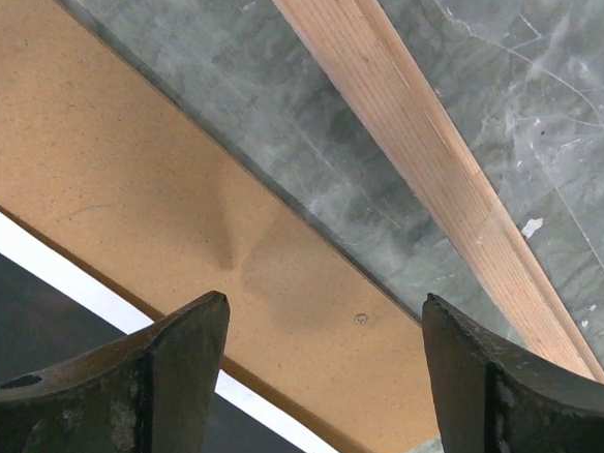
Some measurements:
**Question:** whats the distance to the brown backing board at (36, 116) from the gripper fingers
**Answer:** roughly 4.0 in

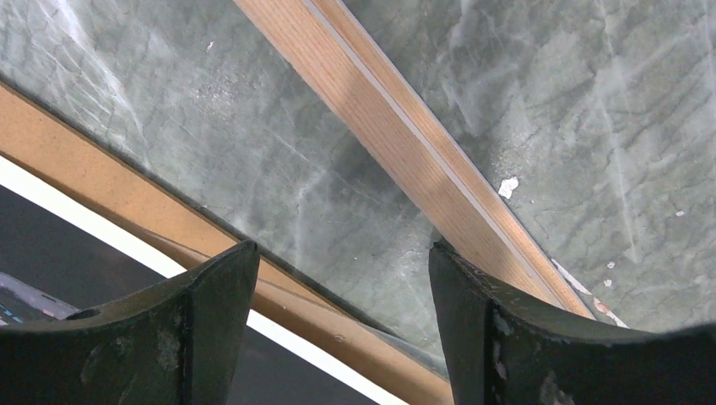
**Question:** whats the distance to the brown backing board at (311, 29) from the gripper fingers
**Answer:** roughly 3.2 in

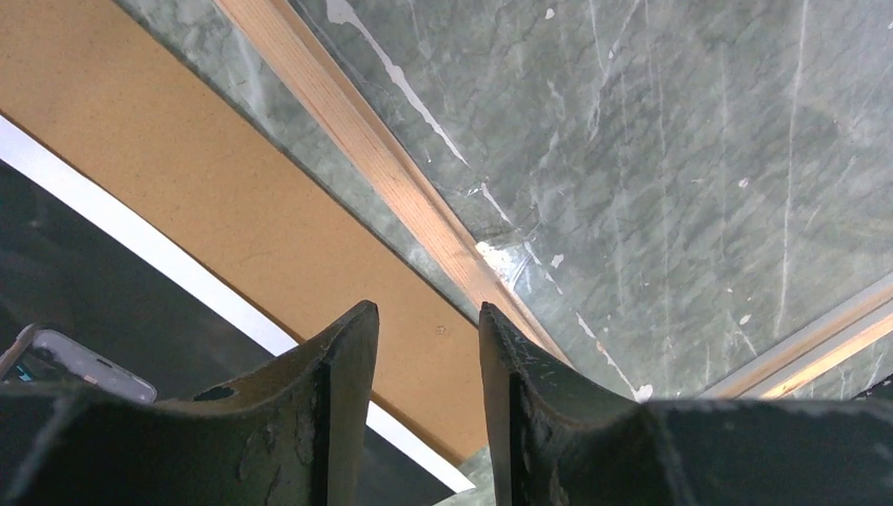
**Question:** whats the distance to the brown backing board at (100, 94) from the gripper fingers
**Answer:** roughly 6.4 in

